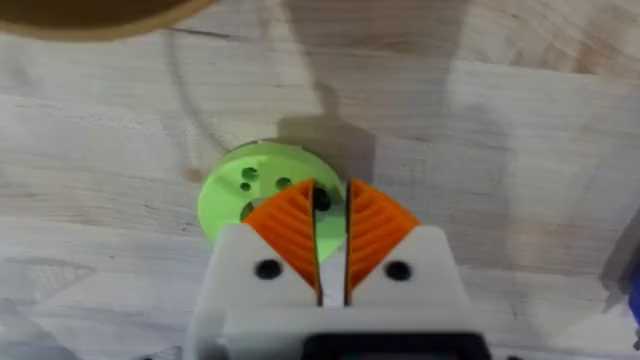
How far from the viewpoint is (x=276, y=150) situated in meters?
0.20

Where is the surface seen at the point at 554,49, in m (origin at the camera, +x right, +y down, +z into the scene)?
(0.110, -0.060, 0.175)

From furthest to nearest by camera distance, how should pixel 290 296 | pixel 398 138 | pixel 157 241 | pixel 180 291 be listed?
pixel 180 291, pixel 157 241, pixel 398 138, pixel 290 296

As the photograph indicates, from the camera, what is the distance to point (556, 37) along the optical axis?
17.3cm

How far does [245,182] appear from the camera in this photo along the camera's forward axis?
0.20 meters

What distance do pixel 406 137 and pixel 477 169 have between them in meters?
0.05

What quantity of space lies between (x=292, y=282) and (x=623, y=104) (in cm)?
19.3

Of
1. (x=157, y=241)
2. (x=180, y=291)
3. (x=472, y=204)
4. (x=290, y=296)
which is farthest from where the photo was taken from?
(x=180, y=291)

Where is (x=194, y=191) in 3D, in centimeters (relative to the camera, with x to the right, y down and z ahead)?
(-8.2, 1.1, 23.0)

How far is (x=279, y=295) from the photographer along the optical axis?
0.11 metres

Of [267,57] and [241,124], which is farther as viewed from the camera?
[241,124]

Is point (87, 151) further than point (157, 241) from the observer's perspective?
No

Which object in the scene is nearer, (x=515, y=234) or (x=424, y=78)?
(x=424, y=78)

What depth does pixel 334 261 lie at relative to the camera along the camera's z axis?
0.845 feet

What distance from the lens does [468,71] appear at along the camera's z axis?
18.3 cm

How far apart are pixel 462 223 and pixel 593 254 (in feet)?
0.31

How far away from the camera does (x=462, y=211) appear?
228mm

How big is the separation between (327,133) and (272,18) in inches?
2.57

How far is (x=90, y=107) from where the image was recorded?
0.20m

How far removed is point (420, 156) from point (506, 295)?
13.8 cm

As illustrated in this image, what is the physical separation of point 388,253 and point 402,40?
0.11 metres

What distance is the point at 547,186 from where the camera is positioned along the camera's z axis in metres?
0.22

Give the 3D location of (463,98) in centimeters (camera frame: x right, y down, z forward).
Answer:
(7.2, -4.0, 19.0)
